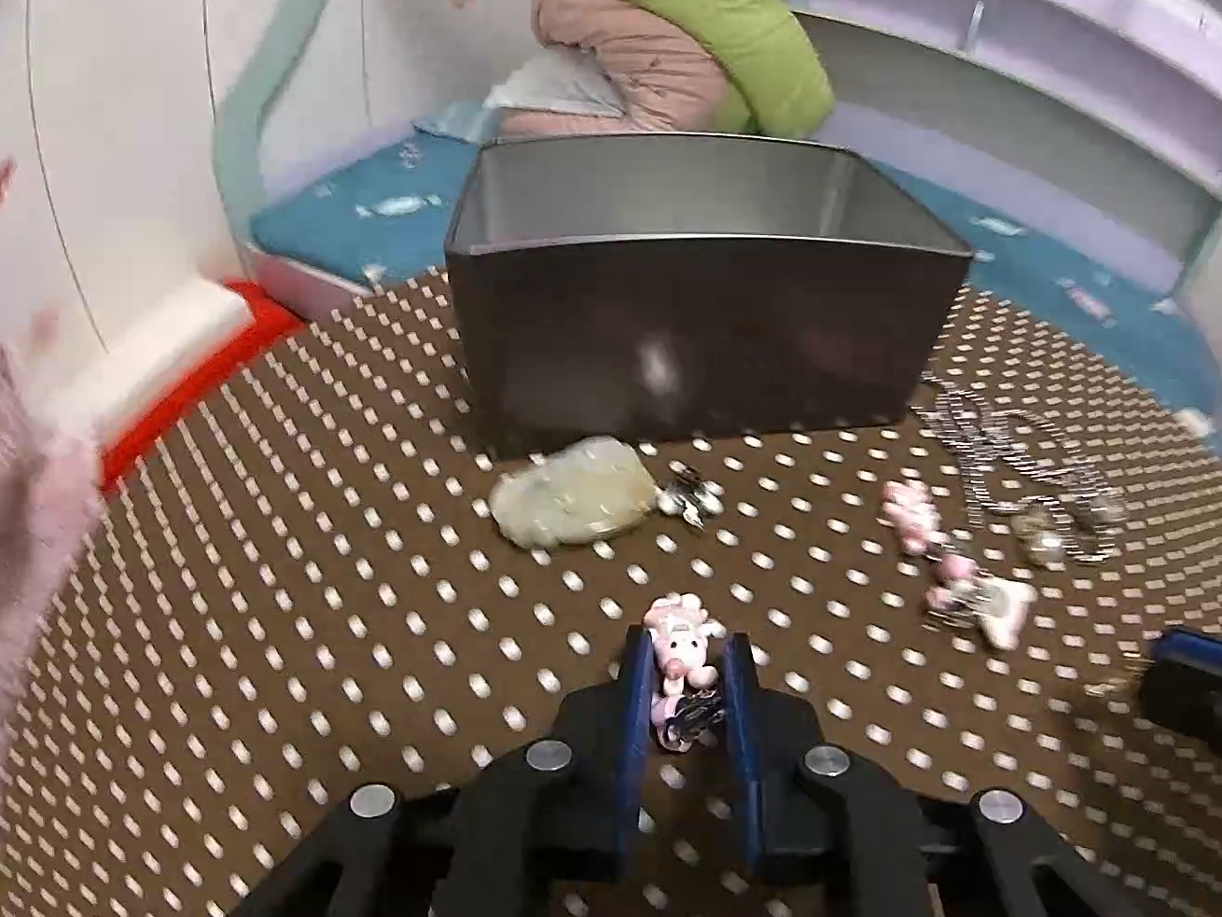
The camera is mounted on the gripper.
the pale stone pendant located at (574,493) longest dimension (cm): 4
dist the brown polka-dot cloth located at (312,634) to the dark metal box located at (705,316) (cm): 13
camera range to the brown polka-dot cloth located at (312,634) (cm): 12
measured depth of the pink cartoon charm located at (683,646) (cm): 13
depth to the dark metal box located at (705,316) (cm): 14
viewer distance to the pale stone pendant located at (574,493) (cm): 15
